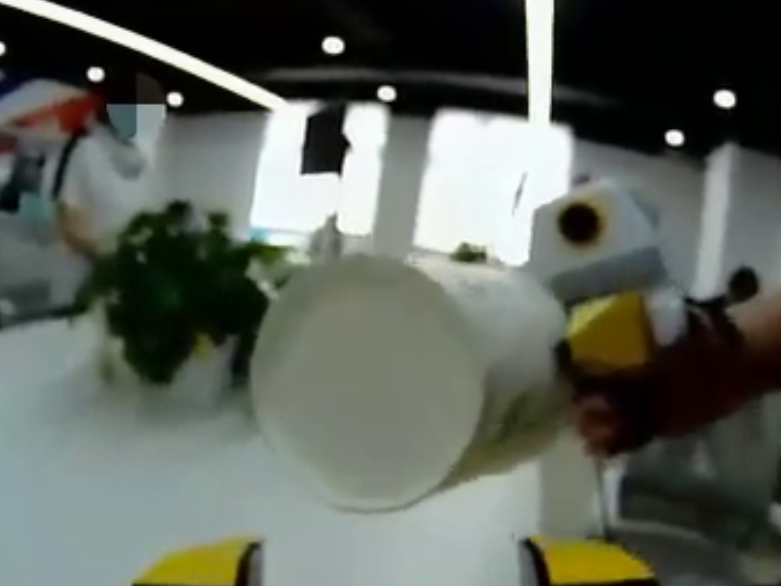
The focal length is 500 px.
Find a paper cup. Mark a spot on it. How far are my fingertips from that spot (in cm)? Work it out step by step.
Where the fingertips would meet: at (371, 524), depth ≈ 12.4 cm
Paper cup: at (409, 383), depth ≈ 9.2 cm
Forward = object depth - fingertip depth = 9.2 - 12.4 = -3.2 cm
Right of the fingertips ≈ 0.8 cm
Down from the fingertips ≈ -4.1 cm
Distance = √(forward² + right² + down²) = √((-3.2)² + 0.8² + (-4.1)²) = 5.3 cm
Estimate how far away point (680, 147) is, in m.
4.50
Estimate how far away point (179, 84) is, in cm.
502.2
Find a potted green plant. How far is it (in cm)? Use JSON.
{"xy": [181, 290], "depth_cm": 64.6}
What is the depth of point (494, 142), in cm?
499.4
